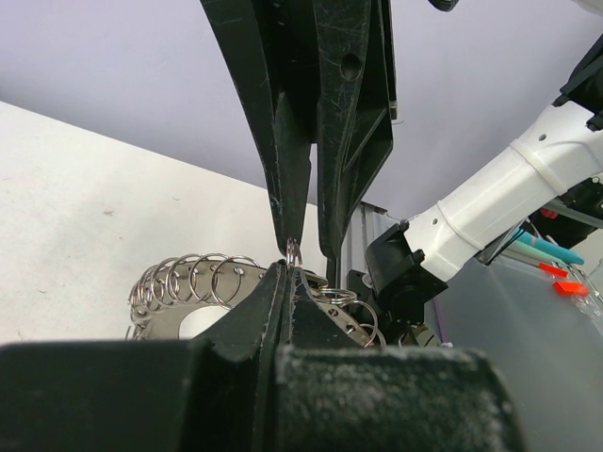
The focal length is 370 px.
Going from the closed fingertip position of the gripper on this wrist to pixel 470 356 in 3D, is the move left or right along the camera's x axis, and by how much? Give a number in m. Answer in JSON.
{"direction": "right", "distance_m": 0.020}

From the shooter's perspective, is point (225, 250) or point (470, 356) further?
point (225, 250)

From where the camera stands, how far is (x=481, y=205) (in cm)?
35.3

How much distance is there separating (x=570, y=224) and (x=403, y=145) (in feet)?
3.127

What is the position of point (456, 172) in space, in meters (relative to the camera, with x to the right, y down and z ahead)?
(0.286, -0.105, 0.672)

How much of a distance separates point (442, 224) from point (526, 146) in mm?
103

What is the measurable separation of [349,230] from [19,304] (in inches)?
18.80

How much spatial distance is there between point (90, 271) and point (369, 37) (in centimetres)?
40.4

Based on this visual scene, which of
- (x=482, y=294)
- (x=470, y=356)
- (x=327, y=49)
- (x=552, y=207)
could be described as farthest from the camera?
(x=552, y=207)

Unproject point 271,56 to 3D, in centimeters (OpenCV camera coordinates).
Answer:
(-1.2, -7.4, 15.7)

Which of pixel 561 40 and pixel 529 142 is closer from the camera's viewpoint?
pixel 529 142

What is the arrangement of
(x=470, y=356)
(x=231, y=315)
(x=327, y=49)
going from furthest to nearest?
(x=327, y=49)
(x=231, y=315)
(x=470, y=356)

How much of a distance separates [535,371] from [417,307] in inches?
11.20

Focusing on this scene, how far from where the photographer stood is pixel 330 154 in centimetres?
15.4

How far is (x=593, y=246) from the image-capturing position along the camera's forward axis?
144.2 cm

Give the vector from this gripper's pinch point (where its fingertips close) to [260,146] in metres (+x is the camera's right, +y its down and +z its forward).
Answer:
(-0.012, -0.054, 0.015)

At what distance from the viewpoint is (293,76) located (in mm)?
168

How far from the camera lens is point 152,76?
2.039 ft

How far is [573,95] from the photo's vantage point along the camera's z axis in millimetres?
325

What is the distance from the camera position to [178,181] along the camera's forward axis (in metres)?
0.606

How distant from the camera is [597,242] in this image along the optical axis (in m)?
1.435

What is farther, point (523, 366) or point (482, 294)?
point (482, 294)

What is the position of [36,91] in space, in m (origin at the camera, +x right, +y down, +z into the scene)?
(-0.473, -0.249, 0.657)

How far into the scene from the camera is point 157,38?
584mm

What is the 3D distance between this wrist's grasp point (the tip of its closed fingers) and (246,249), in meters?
0.395

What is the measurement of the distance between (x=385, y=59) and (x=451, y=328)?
0.476 metres

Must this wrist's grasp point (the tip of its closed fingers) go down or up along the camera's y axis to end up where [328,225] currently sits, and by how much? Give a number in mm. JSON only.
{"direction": "up", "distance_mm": 19}
